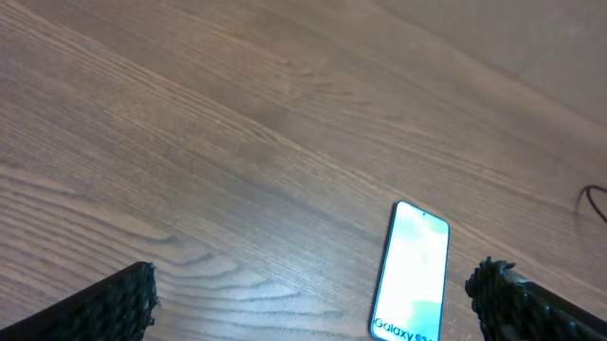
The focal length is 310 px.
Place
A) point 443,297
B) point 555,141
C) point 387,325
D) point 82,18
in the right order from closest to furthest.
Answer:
point 387,325 → point 443,297 → point 82,18 → point 555,141

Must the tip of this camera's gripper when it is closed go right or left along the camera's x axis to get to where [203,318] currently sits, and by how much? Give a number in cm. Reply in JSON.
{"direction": "left", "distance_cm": 8.7}

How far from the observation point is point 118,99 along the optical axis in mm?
333

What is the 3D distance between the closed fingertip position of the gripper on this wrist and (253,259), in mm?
218

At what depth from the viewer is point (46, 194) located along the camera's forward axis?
273 mm

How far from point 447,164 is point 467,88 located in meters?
0.18

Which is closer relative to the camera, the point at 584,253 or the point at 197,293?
the point at 197,293

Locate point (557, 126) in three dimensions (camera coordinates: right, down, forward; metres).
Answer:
(0.471, -0.083, 0.568)

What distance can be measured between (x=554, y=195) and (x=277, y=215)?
1.460 feet

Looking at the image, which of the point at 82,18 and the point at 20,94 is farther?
the point at 82,18

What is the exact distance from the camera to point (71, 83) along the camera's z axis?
32.6 centimetres

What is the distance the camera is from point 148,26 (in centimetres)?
39.0

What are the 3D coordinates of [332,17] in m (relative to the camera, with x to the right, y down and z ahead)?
(0.047, -0.256, 0.511)

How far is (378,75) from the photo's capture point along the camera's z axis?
1.574ft

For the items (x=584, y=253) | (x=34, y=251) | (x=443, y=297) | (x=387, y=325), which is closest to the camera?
(x=34, y=251)

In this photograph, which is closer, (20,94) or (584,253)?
(20,94)

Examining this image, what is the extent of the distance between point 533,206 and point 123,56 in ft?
1.94

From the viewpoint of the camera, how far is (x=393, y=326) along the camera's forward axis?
0.997 ft

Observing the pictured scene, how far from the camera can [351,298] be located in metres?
0.31

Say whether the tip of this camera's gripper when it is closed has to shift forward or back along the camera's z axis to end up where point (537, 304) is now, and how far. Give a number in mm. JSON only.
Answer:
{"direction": "back", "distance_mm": 27}

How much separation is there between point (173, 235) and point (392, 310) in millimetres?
229

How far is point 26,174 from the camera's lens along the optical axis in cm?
27.5

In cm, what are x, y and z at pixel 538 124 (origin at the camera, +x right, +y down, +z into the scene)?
(42.2, -8.4, 55.1)

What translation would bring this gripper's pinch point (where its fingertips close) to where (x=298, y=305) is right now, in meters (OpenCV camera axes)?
(-0.005, 0.095, 0.199)

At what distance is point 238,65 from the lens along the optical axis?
40.5 centimetres

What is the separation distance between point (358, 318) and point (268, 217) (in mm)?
136

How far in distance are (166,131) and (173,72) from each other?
8.4 centimetres
